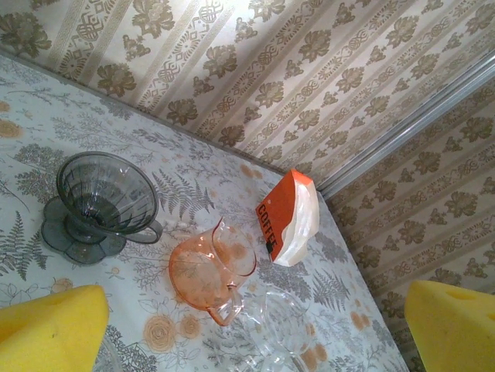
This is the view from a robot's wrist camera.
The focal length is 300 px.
Input: Suppose the photo fades out column by column, beginning on the left. Is the dripper at [100, 200] gone before the middle of the picture?
Options: no | yes
Output: yes
Input: If the dripper at [100, 200] drifted to the left in the image, would it gain clearance from the orange jug at [210, 271]?
Options: yes | no
Output: yes
Input: If a loop walks image rows from top to bottom, which of the dripper at [100, 200] or the orange jug at [210, 271] does it hit last?
Options: the orange jug | the dripper
Output: the orange jug
Input: Suppose the image is rotated 180 degrees. Which of the dripper at [100, 200] or the orange jug at [210, 271] would end up nearer the top edge?
Options: the dripper | the orange jug
Output: the orange jug
